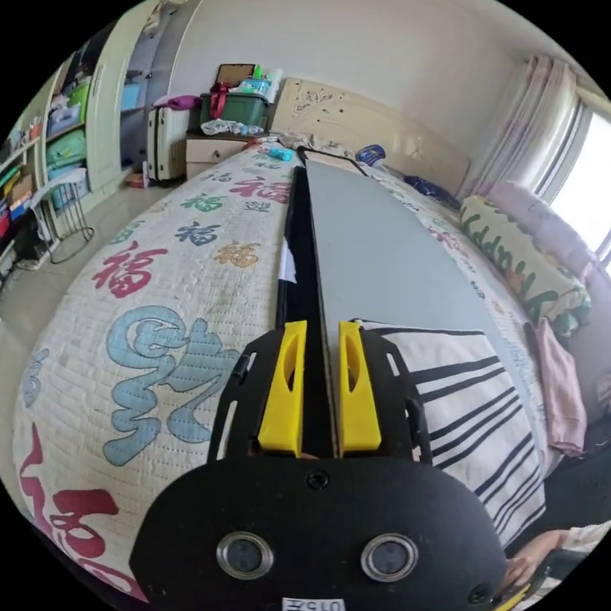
Input: Guess how far pixel (303, 166) is from the lens. Round it. Answer in a sentence.
Output: Pixel (303, 166) appears at a camera distance of 123 cm.
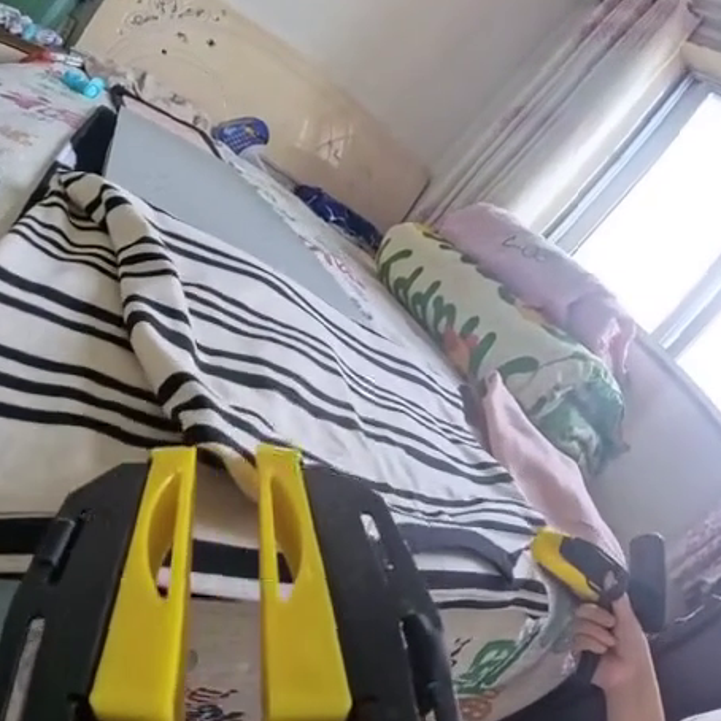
Input: Guess how far pixel (370, 461) is from the lens. Round it. Answer in a sentence.
Output: Pixel (370, 461) appears at a camera distance of 51 cm.
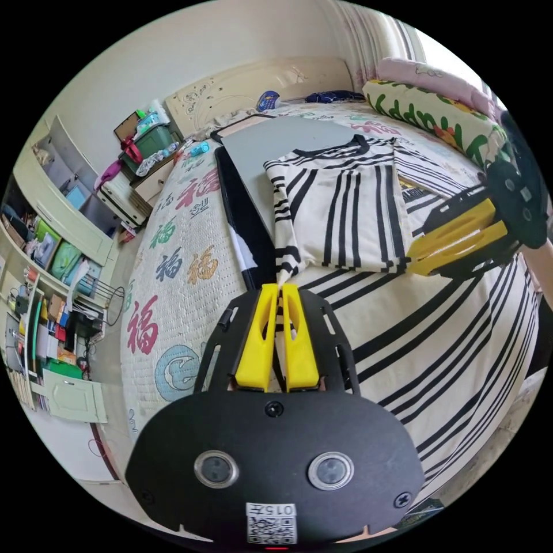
Input: Guess how far pixel (302, 261) is from the lens. Round it. Answer in a sentence.
Output: Pixel (302, 261) appears at a camera distance of 28 cm.
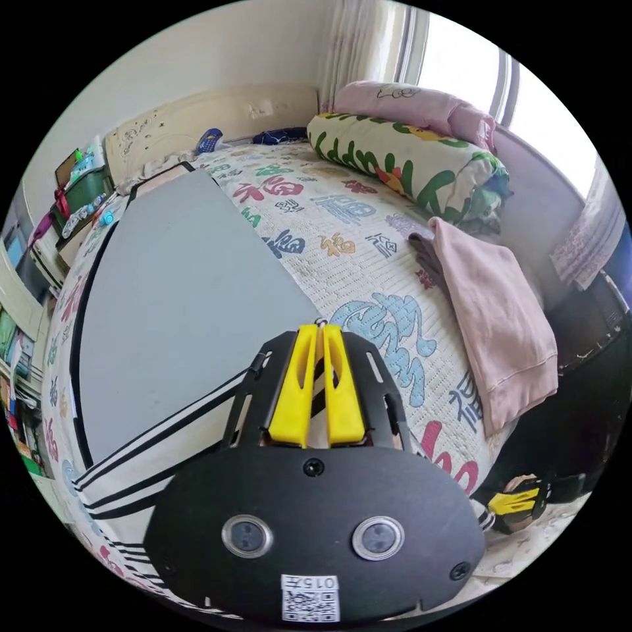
Input: Guess how far pixel (459, 403) is from the lens. Round it. Answer in a sentence.
Output: Pixel (459, 403) appears at a camera distance of 31 cm.
